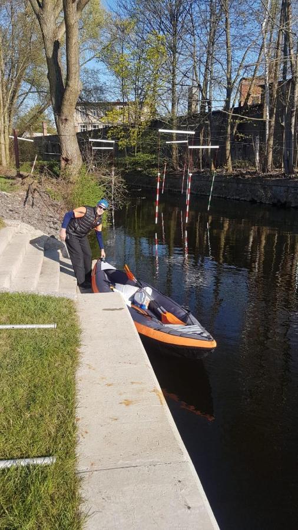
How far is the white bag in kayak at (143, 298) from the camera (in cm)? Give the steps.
Opposite edges: (144, 287), (144, 310)
Real size ≈ 36.5 cm
Size in pixels = 310 - 287 = 23 px
Focal length ≈ 410 px
Depth = focal length * real size / size in pixels = 410 * 36.5 / 23 = 650.7 cm
